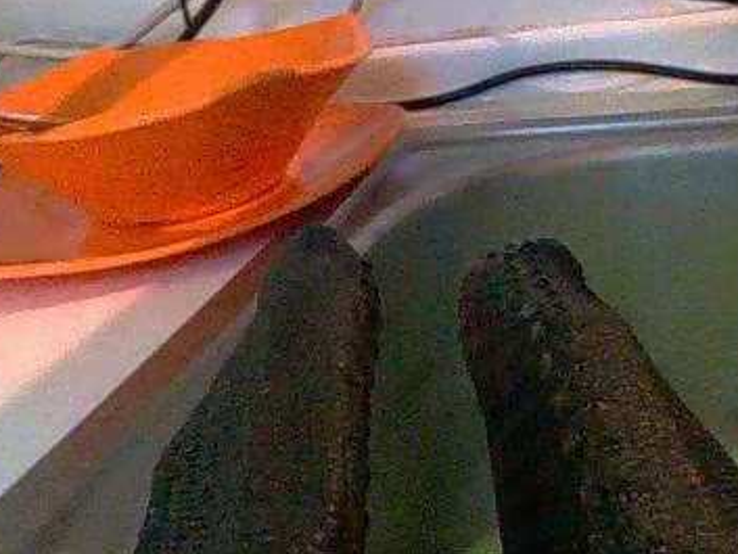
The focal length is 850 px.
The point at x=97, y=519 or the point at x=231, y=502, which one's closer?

point at x=231, y=502

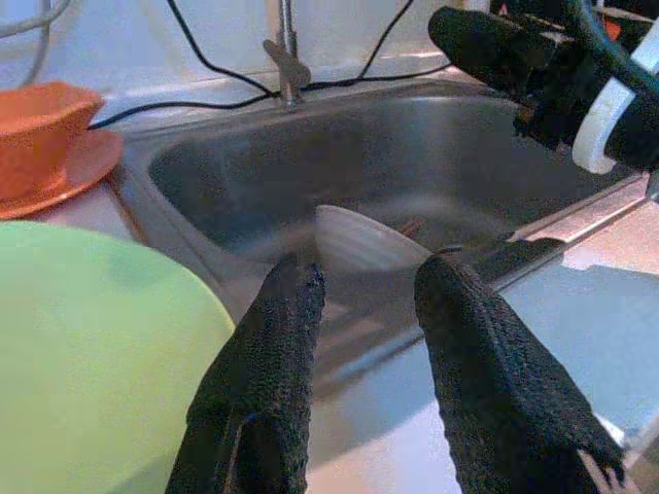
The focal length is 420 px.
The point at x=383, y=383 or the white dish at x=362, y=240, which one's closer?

point at x=383, y=383

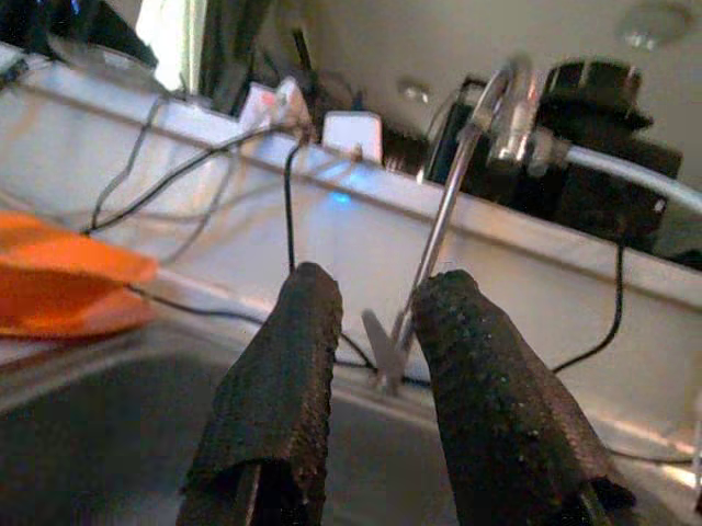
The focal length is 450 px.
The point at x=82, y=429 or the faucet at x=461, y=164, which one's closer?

point at x=82, y=429

